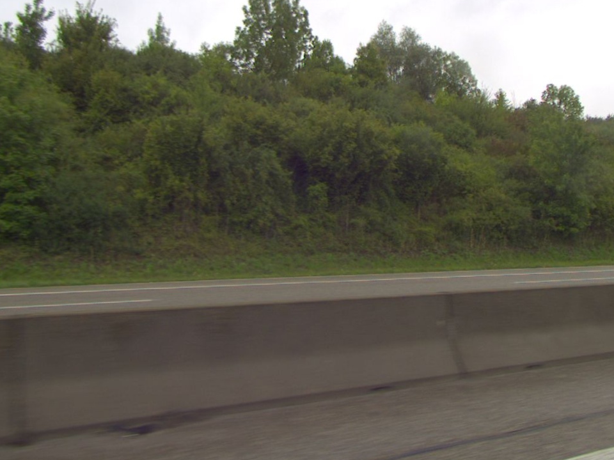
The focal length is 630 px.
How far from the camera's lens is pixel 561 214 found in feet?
136

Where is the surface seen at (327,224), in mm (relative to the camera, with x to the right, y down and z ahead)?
(1080, -277, 33928)

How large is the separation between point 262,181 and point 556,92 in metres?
57.1

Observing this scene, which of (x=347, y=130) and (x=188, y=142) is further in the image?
(x=347, y=130)

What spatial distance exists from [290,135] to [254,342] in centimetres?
2984

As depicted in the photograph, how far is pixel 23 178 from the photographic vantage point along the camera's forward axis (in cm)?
2704

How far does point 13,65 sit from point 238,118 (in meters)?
11.5

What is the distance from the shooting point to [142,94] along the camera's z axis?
36.0 meters

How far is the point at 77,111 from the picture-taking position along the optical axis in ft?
117

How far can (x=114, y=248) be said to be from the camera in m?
27.3

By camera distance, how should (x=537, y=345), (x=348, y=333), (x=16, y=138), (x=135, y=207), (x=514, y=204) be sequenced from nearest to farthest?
(x=348, y=333) < (x=537, y=345) < (x=16, y=138) < (x=135, y=207) < (x=514, y=204)

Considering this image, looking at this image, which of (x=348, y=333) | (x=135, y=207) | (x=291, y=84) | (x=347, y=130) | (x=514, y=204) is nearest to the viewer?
(x=348, y=333)

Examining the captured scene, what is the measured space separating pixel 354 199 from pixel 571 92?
5193 centimetres

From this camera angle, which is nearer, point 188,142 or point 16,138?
point 16,138

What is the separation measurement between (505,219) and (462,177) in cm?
373

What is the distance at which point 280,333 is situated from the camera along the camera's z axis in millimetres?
5372

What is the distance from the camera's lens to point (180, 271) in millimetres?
26884

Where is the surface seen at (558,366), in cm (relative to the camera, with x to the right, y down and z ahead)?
(264, 138, 673)

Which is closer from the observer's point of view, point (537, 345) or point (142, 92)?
point (537, 345)

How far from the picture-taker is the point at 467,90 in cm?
6693

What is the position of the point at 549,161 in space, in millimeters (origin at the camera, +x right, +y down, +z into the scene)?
(17487, -4781, 45909)

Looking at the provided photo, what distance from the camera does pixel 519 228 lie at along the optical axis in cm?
4086

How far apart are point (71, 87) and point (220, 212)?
14429 mm
